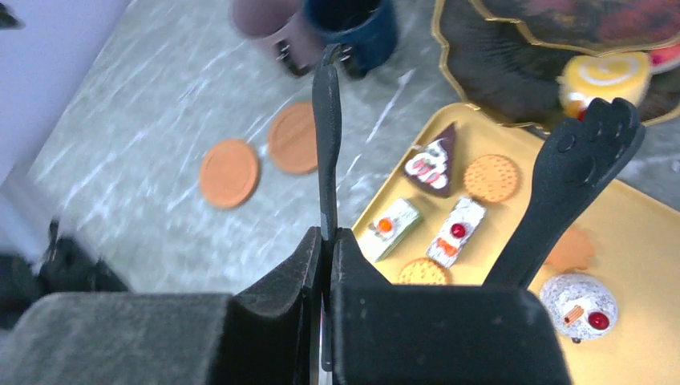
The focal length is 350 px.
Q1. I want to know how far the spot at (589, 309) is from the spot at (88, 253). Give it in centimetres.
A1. 61.6 cm.

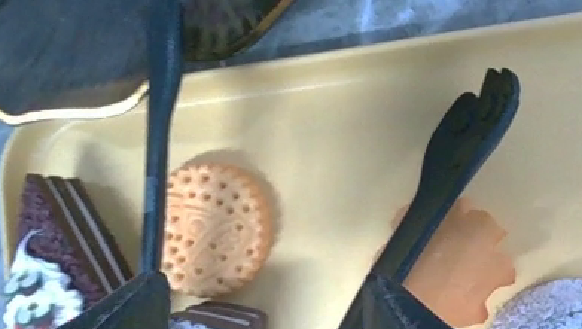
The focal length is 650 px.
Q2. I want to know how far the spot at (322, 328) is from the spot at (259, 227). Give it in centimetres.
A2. 4.3 cm.

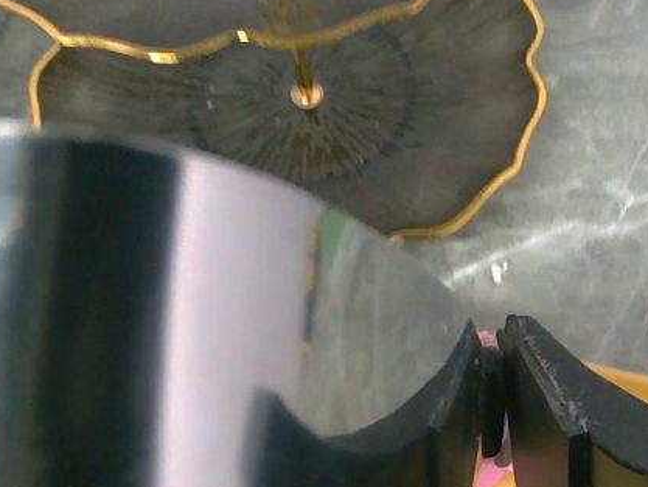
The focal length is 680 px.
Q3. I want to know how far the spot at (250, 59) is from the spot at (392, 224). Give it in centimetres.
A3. 13.2 cm.

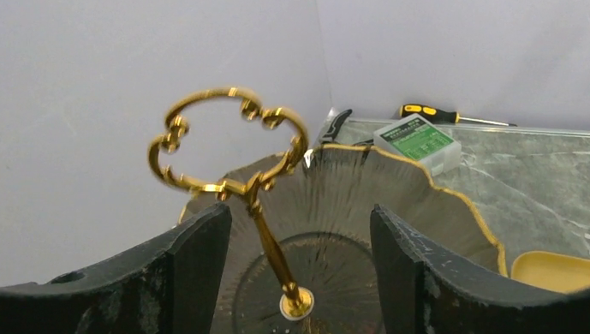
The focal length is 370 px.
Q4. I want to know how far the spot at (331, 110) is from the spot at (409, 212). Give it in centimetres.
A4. 55.6 cm.

